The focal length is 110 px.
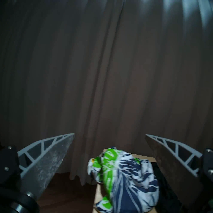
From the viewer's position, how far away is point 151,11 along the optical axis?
0.812 meters

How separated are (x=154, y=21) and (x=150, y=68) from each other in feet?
1.507

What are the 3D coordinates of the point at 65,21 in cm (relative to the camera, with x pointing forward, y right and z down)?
(88.4, -40.1, -82.7)

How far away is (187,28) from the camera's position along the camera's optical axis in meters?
0.809

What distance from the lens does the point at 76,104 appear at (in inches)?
39.13

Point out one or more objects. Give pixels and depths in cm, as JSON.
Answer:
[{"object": "leaf-print garment", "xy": [124, 178], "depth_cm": 21.3}]

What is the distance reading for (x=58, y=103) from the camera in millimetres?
1008

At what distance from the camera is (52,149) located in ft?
0.254

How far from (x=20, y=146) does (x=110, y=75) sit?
1.330m

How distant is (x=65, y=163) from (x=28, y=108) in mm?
714

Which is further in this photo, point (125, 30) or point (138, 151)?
point (138, 151)

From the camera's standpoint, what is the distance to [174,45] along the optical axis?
85.1cm

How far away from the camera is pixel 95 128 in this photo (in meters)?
0.973

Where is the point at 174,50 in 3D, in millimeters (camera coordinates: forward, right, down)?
(857, 634, -518)

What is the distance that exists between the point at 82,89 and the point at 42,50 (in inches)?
22.42

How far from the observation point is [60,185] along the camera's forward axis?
94.1 cm

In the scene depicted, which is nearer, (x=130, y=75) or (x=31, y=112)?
(x=130, y=75)
